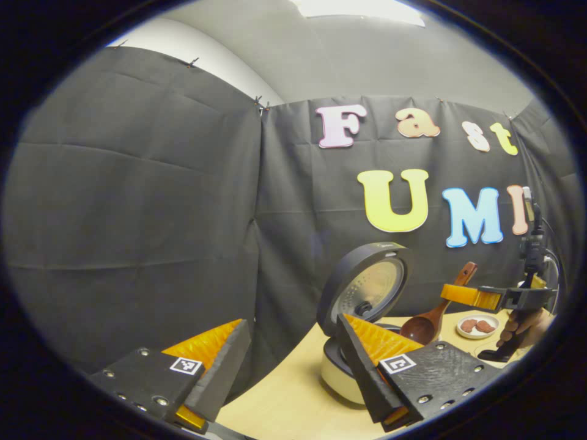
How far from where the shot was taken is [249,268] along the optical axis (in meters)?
0.953

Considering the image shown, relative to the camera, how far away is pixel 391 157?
2.852 feet

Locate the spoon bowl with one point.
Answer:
(419, 328)

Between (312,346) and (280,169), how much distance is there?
96.5cm

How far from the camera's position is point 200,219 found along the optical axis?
2.397ft

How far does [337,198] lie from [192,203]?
660mm

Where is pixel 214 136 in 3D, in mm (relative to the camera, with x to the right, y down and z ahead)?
(-378, -459, 810)

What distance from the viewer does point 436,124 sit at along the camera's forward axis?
78.5 centimetres

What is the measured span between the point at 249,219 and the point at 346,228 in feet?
1.620

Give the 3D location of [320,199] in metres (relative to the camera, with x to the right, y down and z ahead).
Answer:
(0.135, -0.115, 0.955)

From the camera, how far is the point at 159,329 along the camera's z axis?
471mm

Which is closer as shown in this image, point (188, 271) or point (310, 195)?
point (188, 271)

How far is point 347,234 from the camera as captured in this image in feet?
2.918

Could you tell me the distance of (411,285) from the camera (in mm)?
756

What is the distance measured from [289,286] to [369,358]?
0.920 meters

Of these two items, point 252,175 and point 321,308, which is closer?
point 321,308

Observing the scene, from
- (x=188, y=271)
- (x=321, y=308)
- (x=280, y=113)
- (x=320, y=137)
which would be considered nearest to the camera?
(x=321, y=308)

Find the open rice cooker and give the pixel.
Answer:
(340, 373)

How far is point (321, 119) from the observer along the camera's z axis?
1.034 metres
